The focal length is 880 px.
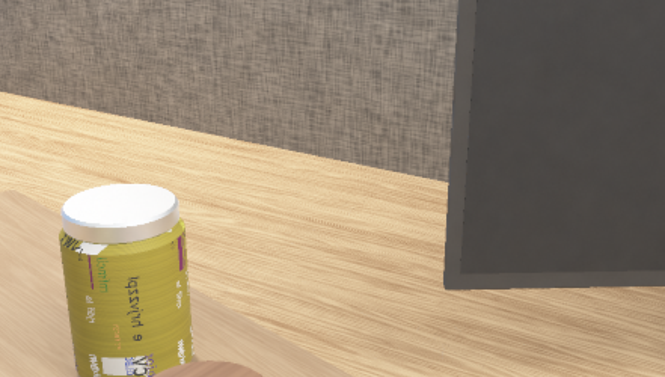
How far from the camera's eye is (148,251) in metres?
0.577

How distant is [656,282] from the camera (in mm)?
550

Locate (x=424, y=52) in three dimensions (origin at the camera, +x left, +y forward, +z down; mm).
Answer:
(-102, 973, -150)

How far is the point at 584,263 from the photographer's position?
543 mm

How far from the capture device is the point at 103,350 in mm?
597

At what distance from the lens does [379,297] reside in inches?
29.36

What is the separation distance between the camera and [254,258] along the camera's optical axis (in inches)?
32.24

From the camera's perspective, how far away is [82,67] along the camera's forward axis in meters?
1.268

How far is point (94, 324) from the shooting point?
23.29 inches

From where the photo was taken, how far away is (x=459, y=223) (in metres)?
0.531
